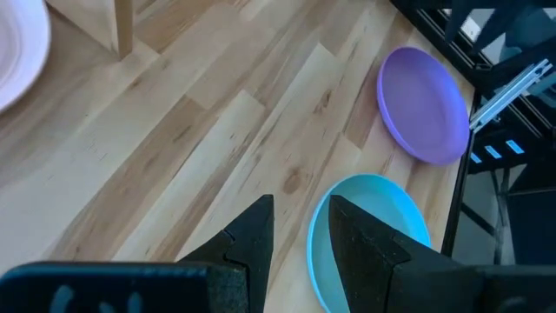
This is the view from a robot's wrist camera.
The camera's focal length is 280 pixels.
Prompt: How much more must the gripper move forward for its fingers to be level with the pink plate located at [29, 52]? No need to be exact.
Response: The forward offset of the pink plate located at [29, 52] from the gripper's fingertips along the gripper's axis is 0.15 m.

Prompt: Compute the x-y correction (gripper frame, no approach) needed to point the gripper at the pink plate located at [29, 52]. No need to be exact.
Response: The sideways and vertical offset from the gripper's axis to the pink plate located at [29, 52] is 0.22 m left and 0.06 m up.

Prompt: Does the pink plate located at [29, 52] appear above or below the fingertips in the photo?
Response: The pink plate located at [29, 52] appears above the fingertips in the photo.

